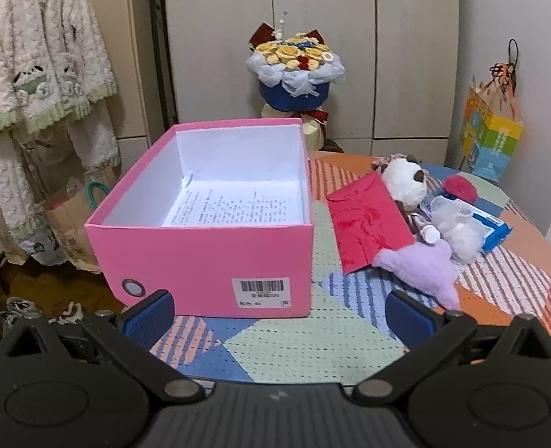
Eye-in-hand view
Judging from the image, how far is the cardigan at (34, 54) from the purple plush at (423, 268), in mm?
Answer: 1053 millimetres
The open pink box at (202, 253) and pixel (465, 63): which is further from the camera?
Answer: pixel (465, 63)
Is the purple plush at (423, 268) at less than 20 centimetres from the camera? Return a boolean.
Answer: false
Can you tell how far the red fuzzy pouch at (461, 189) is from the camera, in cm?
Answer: 45.9 centimetres
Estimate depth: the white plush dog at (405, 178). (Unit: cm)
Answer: 42.5 centimetres
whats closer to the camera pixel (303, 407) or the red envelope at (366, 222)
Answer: pixel (303, 407)
